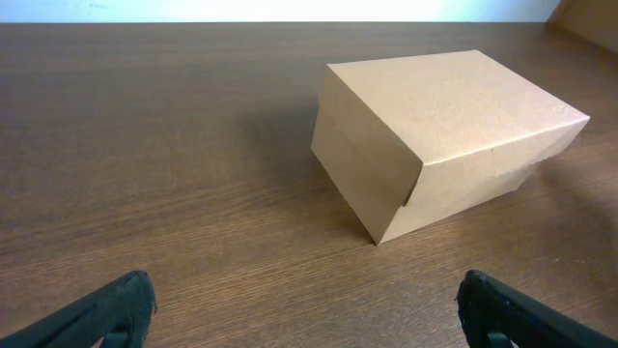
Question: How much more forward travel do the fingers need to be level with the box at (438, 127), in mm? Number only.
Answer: 149

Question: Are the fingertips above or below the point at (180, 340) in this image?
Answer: above

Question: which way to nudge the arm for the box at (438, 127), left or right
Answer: right

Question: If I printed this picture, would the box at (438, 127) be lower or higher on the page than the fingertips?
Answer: higher

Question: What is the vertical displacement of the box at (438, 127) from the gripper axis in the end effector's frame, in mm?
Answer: up by 3

